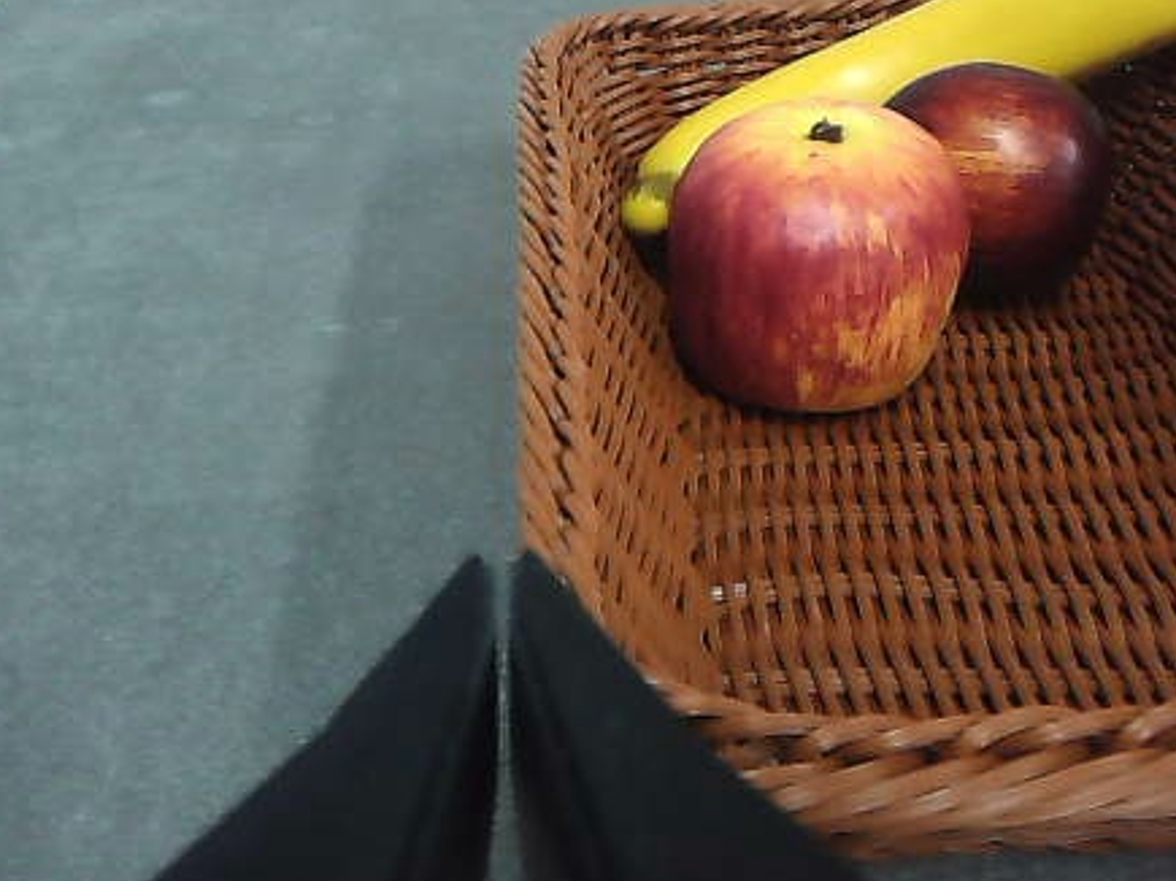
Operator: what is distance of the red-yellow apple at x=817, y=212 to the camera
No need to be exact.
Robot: About 11 inches
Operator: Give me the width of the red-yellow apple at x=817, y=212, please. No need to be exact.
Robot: About 3 inches
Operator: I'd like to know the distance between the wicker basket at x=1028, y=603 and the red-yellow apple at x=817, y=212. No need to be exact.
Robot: About 4 inches
